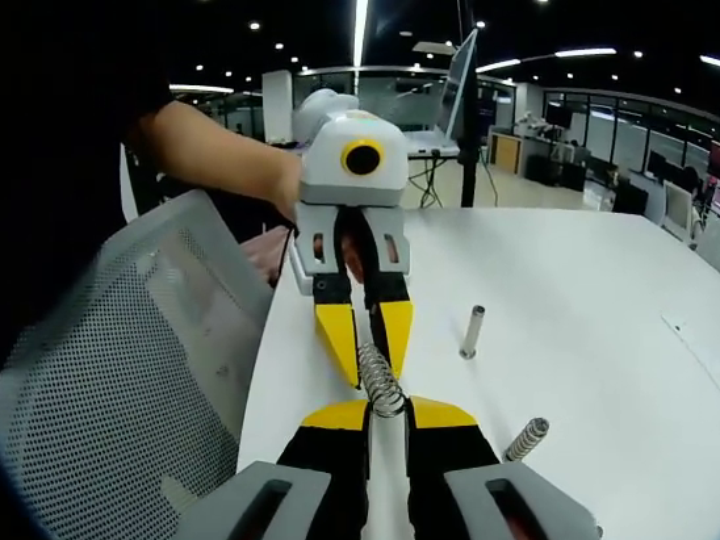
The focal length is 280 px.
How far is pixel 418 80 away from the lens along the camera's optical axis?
4810 mm

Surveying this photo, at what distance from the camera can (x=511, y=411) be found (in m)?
0.189

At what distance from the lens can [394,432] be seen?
0.191 meters

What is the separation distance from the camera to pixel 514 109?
15.938ft

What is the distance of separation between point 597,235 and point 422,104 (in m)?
5.612

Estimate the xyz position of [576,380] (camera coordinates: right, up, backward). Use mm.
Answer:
(212, -109, -199)

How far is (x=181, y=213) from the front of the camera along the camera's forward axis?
255mm

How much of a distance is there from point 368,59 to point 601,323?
644.0cm

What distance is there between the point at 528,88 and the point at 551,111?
1.694 metres

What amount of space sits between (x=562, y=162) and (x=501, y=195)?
2113mm

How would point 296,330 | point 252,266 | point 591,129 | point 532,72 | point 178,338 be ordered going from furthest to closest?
point 532,72 > point 591,129 > point 252,266 > point 296,330 > point 178,338

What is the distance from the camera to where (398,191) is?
19.5cm

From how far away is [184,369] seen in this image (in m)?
0.202

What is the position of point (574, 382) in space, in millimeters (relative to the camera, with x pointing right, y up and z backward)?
(209, -110, -196)

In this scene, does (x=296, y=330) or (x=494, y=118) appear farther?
(x=494, y=118)

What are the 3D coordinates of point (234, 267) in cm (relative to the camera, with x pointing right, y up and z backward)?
(-15.4, 0.4, -31.9)

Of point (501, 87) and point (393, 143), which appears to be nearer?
point (393, 143)

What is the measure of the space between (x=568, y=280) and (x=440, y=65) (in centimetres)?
648.2

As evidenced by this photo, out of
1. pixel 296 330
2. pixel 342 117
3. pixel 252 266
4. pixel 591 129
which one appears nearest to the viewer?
pixel 342 117

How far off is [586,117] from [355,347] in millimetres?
6700

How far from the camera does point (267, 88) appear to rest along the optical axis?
501.5 cm

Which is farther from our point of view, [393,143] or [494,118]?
[494,118]

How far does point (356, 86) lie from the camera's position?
5.009 m
